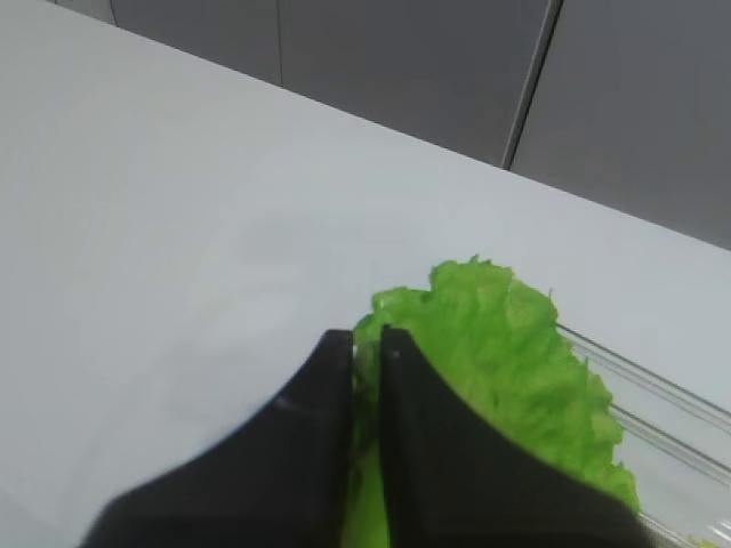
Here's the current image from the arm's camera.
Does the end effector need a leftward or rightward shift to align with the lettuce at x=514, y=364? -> right
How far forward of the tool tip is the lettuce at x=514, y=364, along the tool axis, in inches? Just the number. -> 0.9
